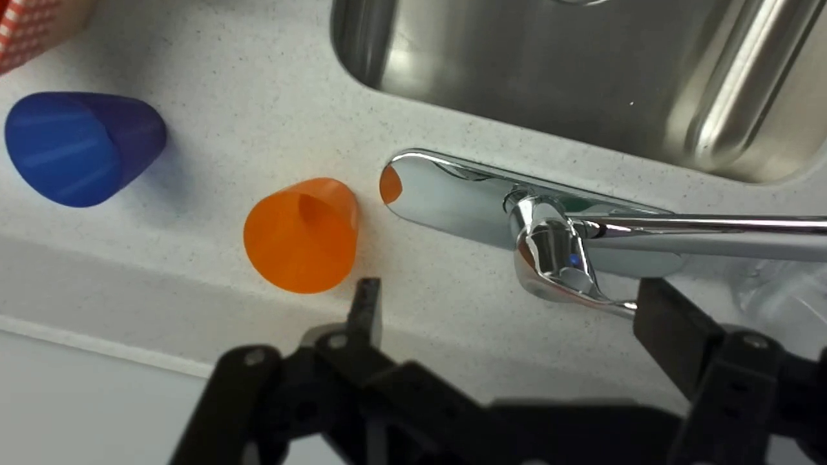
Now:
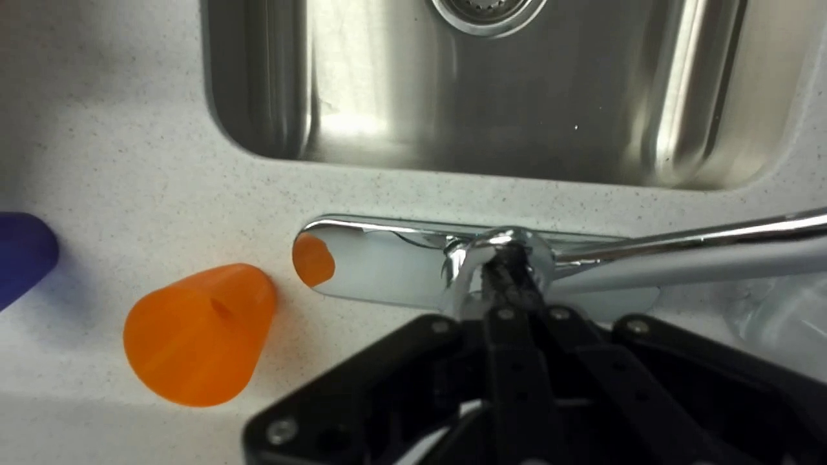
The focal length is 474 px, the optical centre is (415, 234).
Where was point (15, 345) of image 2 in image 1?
[112, 217]
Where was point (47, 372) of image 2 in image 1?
[137, 246]
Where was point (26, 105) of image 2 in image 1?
[159, 0]
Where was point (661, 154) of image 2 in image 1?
[703, 140]
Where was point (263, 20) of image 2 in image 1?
out of view
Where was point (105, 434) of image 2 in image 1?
[193, 306]
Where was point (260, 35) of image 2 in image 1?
out of view
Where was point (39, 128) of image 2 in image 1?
[168, 24]
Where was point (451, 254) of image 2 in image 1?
[520, 201]
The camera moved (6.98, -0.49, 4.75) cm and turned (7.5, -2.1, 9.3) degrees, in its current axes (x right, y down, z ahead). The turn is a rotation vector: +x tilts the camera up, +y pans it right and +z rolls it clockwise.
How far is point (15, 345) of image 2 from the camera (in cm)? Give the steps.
Same point in image 1: (112, 217)
Lens distortion: small
Corrected for the turn = (112, 217) rotated by (-7.5, 2.1, -9.3) degrees = (139, 326)
Disparity in x = 139 − 15 = 124 px
Pixels from centre = 139 − 415 = -276 px
Depth = (focal length × move right − pixels from centre × move ahead) / disparity = (474 × 6.98 − (-276) × 4.75) / 124 = (3308.52 − (-1311)) / 124 = 4619.52 / 124 = 37.3 cm
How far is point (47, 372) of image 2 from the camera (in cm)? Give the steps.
Same point in image 1: (137, 246)
Lens distortion: small
Corrected for the turn = (137, 246) rotated by (-7.5, 2.1, -9.3) degrees = (166, 351)
Disparity in x = 166 − 47 = 119 px
Pixels from centre = 166 − 415 = -249 px
Depth = (focal length × move right − pixels from centre × move ahead) / disparity = (474 × 6.98 − (-249) × 4.75) / 119 = (3308.52 − (-1182.75)) / 119 = 4491.27 / 119 = 37.7 cm
